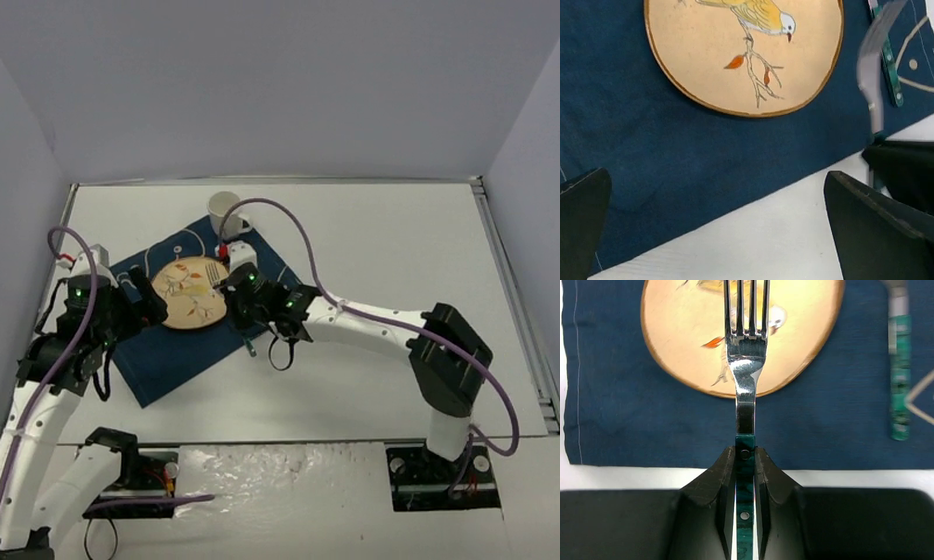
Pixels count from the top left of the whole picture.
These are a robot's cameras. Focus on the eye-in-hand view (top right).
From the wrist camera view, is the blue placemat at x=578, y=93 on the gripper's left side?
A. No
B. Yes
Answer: B. Yes
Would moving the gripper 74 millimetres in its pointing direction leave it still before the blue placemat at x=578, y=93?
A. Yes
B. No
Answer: A. Yes
